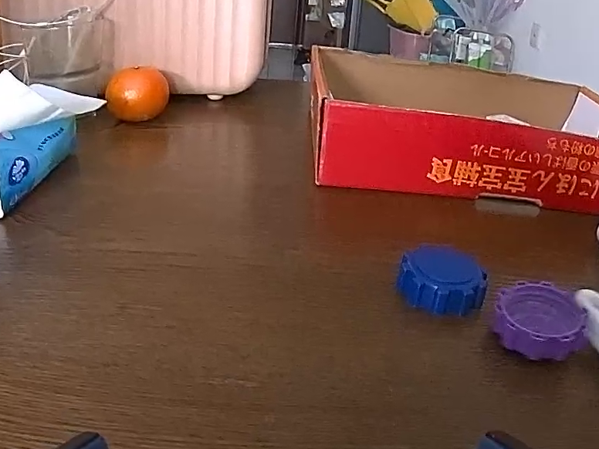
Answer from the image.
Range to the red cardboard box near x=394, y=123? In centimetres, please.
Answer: Depth: 41.2cm.
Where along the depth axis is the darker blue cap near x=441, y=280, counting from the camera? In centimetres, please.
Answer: Approximately 31.8cm.
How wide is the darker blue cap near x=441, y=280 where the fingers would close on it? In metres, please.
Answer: It's about 0.051m across.
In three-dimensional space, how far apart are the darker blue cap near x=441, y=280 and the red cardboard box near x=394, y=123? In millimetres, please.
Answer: About 152mm apart.
